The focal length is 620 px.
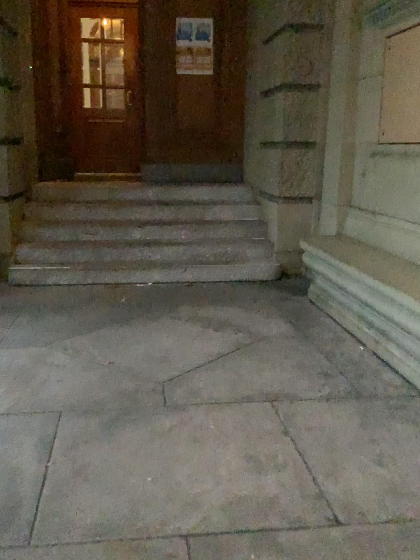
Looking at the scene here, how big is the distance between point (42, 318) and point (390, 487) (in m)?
2.82

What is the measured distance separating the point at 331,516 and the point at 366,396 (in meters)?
1.08

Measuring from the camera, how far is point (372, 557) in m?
1.89

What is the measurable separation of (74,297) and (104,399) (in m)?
2.02

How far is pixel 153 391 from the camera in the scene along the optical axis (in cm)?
311

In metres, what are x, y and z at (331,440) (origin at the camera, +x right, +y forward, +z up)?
(0.51, 2.62, -0.67)

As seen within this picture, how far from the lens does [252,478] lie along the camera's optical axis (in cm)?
231

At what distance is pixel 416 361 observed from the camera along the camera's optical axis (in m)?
3.24

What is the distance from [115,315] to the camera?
4.44 meters

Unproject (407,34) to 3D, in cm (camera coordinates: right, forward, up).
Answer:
(135, 420, 167)

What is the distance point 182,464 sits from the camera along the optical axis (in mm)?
2399

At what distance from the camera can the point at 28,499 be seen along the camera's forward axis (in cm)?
216

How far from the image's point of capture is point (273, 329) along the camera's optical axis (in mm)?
4146

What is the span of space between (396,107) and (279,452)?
9.48ft

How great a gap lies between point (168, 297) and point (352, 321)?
149 centimetres

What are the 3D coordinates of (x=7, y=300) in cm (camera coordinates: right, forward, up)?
(-157, 478, -16)

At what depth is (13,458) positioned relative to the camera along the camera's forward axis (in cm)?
243
